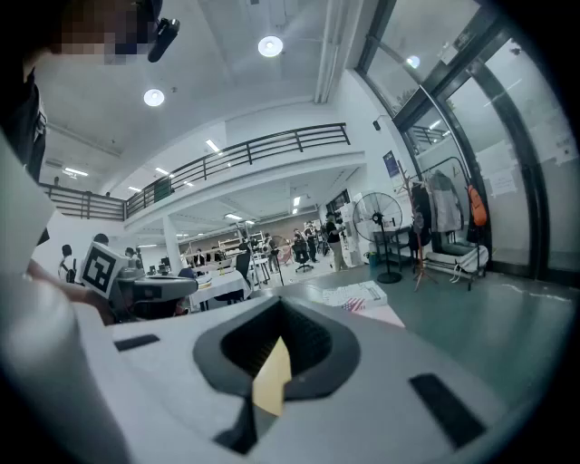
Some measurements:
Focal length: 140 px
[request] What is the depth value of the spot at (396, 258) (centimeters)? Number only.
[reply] 212.5
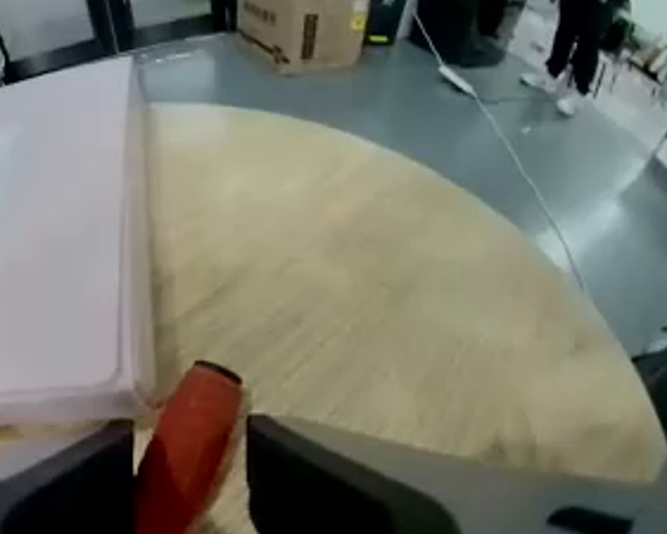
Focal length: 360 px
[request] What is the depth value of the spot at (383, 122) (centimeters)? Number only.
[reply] 167.6
